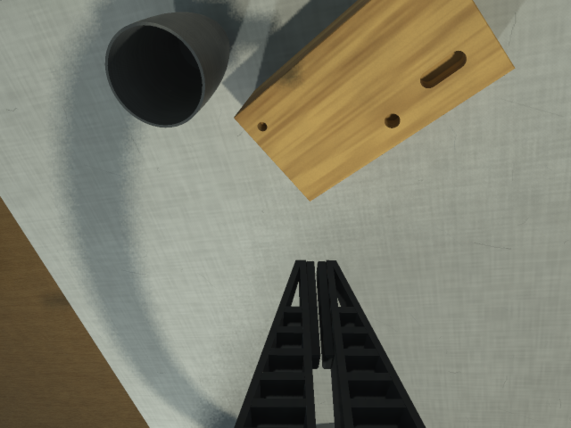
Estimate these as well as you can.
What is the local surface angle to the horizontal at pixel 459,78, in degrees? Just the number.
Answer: 0
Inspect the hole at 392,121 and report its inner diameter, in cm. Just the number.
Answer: 1
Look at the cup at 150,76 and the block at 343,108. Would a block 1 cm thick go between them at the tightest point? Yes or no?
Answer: yes
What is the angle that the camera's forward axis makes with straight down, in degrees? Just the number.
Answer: 35
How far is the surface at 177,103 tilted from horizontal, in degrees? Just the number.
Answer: 86
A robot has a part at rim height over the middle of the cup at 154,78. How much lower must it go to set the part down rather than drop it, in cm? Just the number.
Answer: 8
